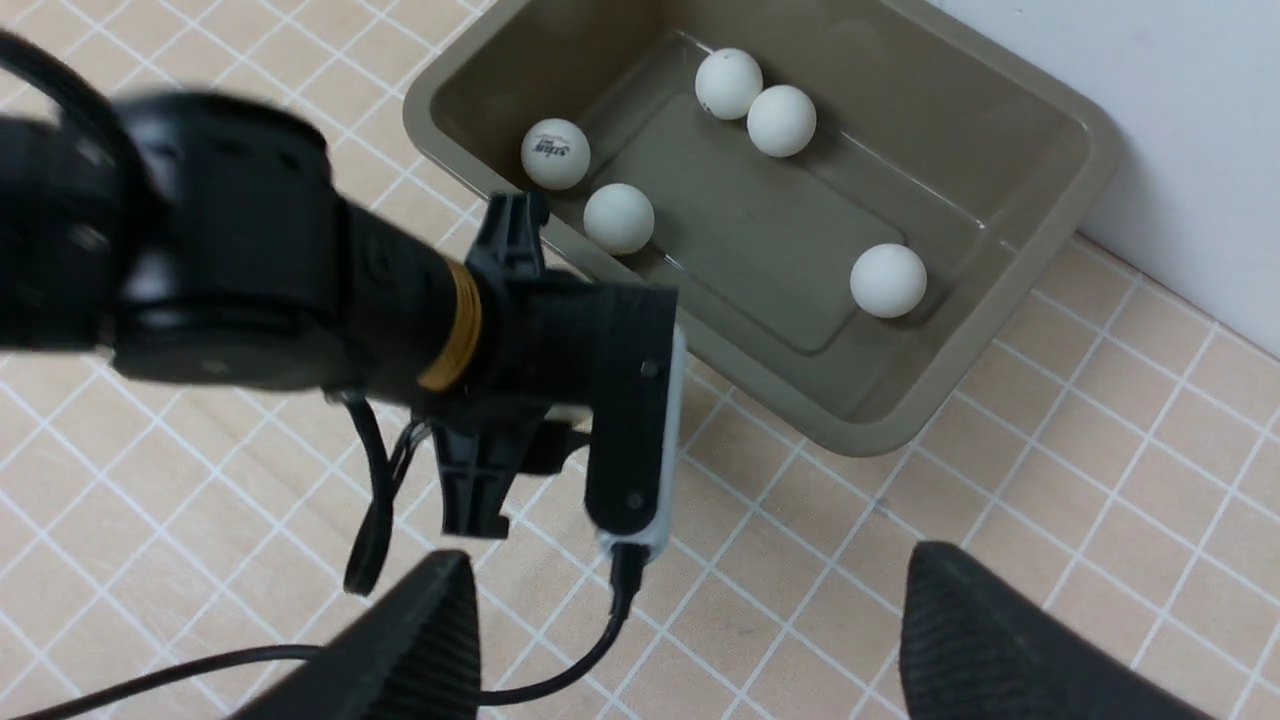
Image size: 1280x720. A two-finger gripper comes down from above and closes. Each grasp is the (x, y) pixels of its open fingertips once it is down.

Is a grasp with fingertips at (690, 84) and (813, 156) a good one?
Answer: Yes

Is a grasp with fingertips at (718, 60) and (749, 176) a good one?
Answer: Yes

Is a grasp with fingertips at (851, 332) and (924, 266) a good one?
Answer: Yes

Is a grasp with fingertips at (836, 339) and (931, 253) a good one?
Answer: Yes

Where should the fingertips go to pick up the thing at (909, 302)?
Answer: [[834, 334], [932, 256]]

